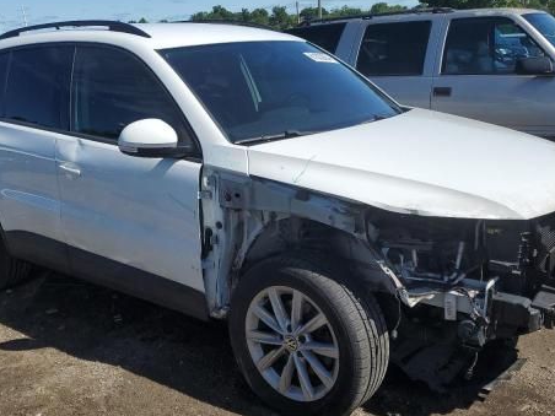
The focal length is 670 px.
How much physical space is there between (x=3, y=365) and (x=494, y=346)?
2920 millimetres

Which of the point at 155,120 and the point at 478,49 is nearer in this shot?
the point at 155,120

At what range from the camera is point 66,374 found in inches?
153

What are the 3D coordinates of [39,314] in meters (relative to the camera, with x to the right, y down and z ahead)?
(-1.71, 0.77, 4.80)

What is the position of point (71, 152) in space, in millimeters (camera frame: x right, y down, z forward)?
(-1231, -330, 4023)

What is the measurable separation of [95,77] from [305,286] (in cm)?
194

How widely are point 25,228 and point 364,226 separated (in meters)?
2.63

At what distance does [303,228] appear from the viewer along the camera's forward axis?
326 cm

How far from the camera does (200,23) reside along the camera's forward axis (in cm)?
460

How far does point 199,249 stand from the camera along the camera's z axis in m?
3.45

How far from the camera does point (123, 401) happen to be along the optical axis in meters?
3.55

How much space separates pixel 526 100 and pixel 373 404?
179 inches

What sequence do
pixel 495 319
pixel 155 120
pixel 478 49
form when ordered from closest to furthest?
pixel 495 319
pixel 155 120
pixel 478 49

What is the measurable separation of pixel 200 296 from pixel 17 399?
1174 mm

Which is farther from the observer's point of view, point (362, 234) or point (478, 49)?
point (478, 49)

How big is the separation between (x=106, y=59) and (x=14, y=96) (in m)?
1.03

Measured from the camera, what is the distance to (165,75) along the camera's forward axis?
11.9 feet

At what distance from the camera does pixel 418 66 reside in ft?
24.3

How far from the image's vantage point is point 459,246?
2.92 m

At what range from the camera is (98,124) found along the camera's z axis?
3.97 meters

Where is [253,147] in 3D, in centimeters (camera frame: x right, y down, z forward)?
(-12, -29, 330)

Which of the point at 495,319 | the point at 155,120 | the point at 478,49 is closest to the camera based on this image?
the point at 495,319

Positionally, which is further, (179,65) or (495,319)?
(179,65)
